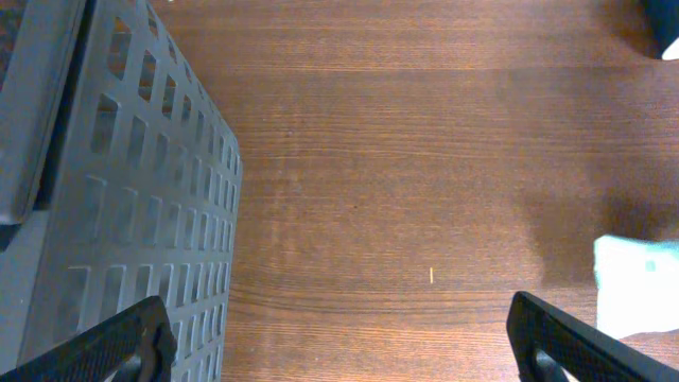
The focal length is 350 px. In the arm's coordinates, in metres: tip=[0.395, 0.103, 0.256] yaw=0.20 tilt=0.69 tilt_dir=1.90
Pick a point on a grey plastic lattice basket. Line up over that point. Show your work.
Grey plastic lattice basket: at (138, 244)
Going straight down, the gripper lands at: (366, 284)
Offset right in the image ≈ -0.108 m
Offset up in the image ≈ 0.024 m
Image right, in the arm's axes = (cos(yaw), sin(yaw)) = (cos(0.20), sin(0.20)) = (0.980, 0.199)
Image up, in the arm's axes = (-sin(yaw), cos(yaw)) = (-0.199, 0.980)
Move = offset right × image right + offset up × image up = -0.108 × (0.980, 0.199) + 0.024 × (-0.199, 0.980) = (-0.111, 0.002) m
Target = tip + move = (0.395, 0.103) + (-0.111, 0.002) = (0.284, 0.105) m
Length of the move = √((-0.111)² + 0.002²) = 0.111 m
Already lined up (within 0.02 m)? 0.111 ≥ 0.02, so no
